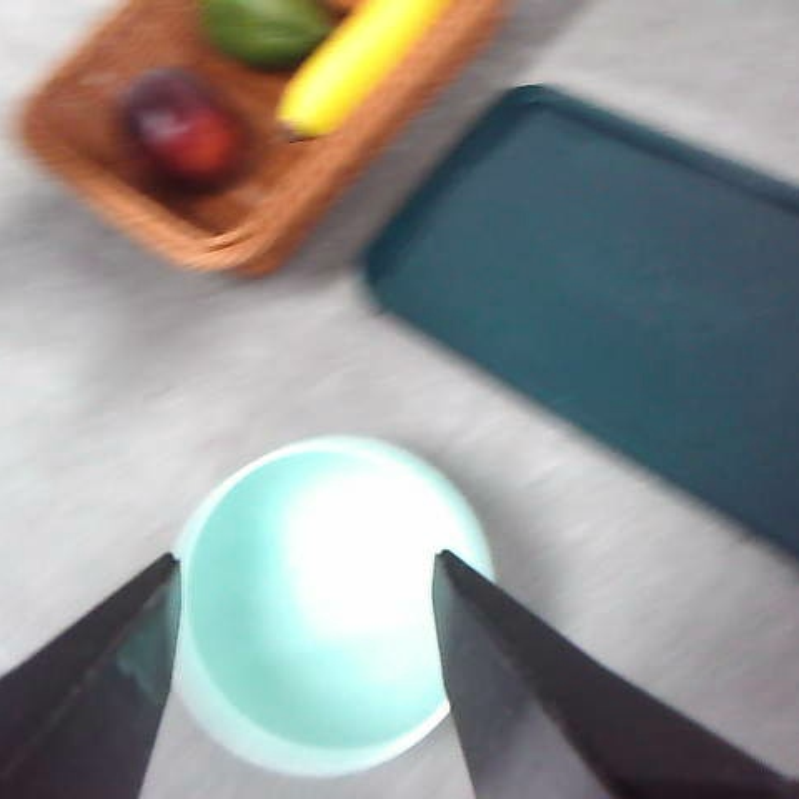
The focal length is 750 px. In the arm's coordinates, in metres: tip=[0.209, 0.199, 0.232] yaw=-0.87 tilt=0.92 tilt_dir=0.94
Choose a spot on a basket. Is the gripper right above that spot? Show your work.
Basket: pixel (243, 228)
Spot straight below the gripper: (453, 723)
Error right in the picture ~ -0.070 m
Error up in the picture ~ 0.204 m
Picture right, in the arm's axes = (cos(yaw), sin(yaw)) = (cos(-0.87), sin(-0.87)) = (0.645, -0.764)
Picture up, in the arm's axes = (-sin(yaw), cos(yaw)) = (0.764, 0.645)
Move = error right * picture right + error up * picture up = -0.070 * (0.645, -0.764) + 0.204 * (0.764, 0.645) = (0.111, 0.185) m
Goal = tip + move = (0.209, 0.199) + (0.111, 0.185) = (0.320, 0.384) m
Distance to move = sqrt(0.111**2 + 0.185**2) = 0.216 m
Lined up (within 0.02 m)? 0.216 >= 0.02, so no
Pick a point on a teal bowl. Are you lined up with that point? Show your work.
Teal bowl: pixel (310, 665)
Spot straight below the gripper: (453, 723)
Error right in the picture ~ -0.059 m
Error up in the picture ~ 0.023 m
Picture right, in the arm's axes = (cos(yaw), sin(yaw)) = (cos(-0.87), sin(-0.87)) = (0.645, -0.764)
Picture up, in the arm's axes = (-sin(yaw), cos(yaw)) = (0.764, 0.645)
Move = error right * picture right + error up * picture up = -0.059 * (0.645, -0.764) + 0.023 * (0.764, 0.645) = (-0.020, 0.060) m
Goal = tip + move = (0.209, 0.199) + (-0.020, 0.060) = (0.189, 0.259) m
Distance to move = sqrt((-0.020)**2 + 0.060**2) = 0.063 m
Lined up (within 0.02 m)? 0.063 >= 0.02, so no
